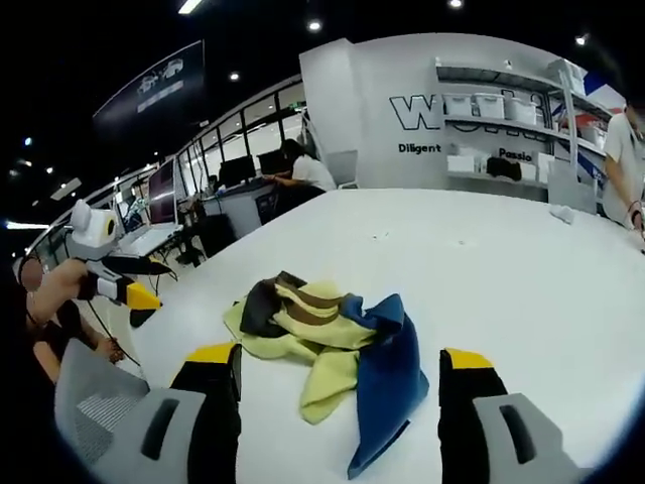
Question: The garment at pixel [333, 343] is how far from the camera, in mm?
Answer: 233 millimeters

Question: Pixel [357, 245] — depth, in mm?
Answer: 532 millimeters

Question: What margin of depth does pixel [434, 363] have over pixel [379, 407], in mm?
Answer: 51 millimeters

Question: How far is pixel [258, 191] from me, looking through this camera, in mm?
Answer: 2100 millimeters

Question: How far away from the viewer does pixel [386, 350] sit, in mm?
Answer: 217 millimeters

